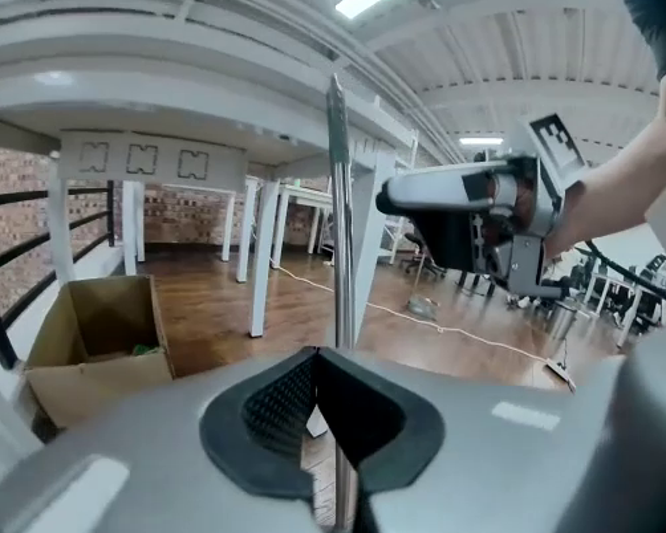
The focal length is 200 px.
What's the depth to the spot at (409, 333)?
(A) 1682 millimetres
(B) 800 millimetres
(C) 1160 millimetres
C
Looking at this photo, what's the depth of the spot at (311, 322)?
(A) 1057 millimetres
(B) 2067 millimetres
A
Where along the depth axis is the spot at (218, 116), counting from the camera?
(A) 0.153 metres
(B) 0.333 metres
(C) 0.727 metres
A
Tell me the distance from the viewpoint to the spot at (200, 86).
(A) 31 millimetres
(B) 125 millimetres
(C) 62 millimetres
B
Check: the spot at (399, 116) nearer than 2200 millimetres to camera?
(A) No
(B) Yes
A
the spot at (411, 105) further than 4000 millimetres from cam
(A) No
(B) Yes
A
